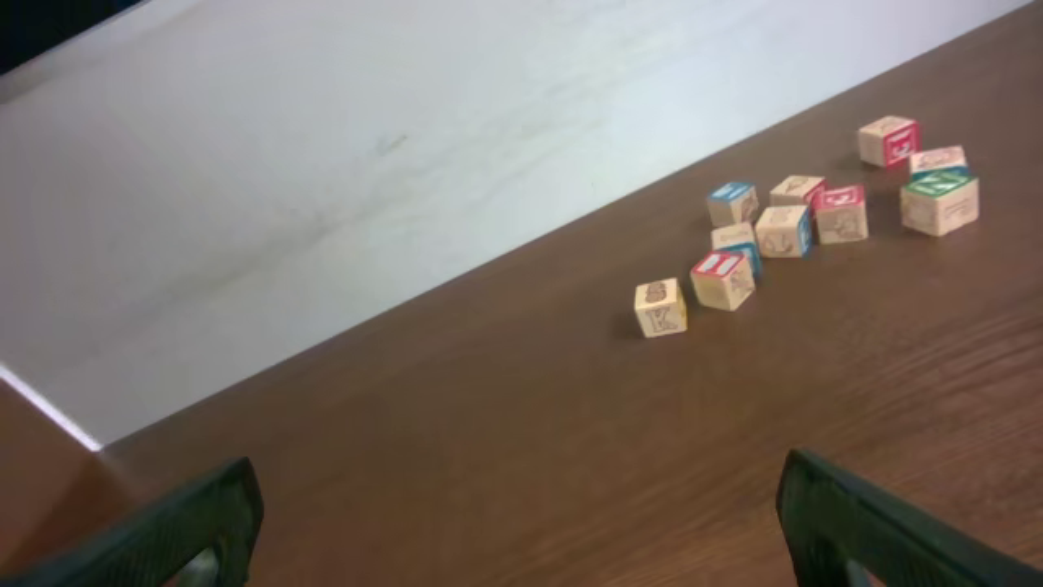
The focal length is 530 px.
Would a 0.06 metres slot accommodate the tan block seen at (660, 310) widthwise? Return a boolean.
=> True
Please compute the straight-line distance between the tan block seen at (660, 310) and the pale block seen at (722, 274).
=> 0.050 metres.
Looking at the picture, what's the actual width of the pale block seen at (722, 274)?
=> 0.044 metres.
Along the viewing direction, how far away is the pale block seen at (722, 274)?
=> 0.371 metres.
